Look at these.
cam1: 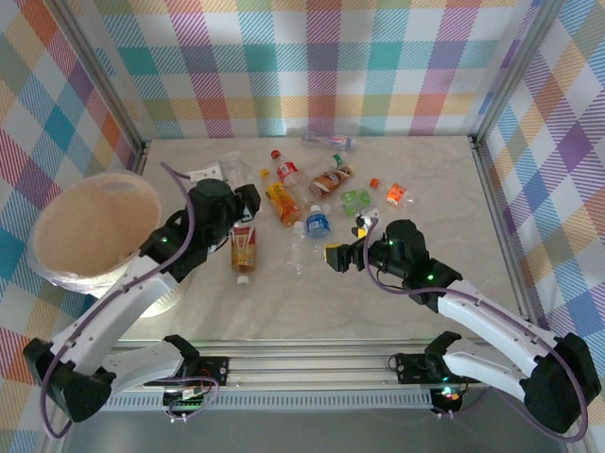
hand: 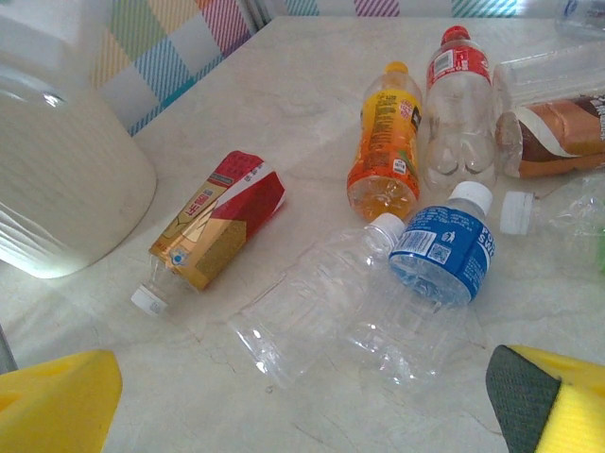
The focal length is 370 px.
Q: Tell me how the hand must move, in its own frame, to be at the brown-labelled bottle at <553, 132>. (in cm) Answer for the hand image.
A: 19.1 centimetres right; 1.4 centimetres up; 21.5 centimetres forward.
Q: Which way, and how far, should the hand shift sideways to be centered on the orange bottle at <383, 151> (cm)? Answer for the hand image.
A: 7.1 centimetres right.
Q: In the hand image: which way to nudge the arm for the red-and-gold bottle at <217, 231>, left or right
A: Left.
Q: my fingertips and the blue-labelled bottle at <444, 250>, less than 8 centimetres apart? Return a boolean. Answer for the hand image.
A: False
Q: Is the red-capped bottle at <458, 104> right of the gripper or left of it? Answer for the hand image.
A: Right.
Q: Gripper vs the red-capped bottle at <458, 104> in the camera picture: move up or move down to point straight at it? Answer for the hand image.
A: Up.
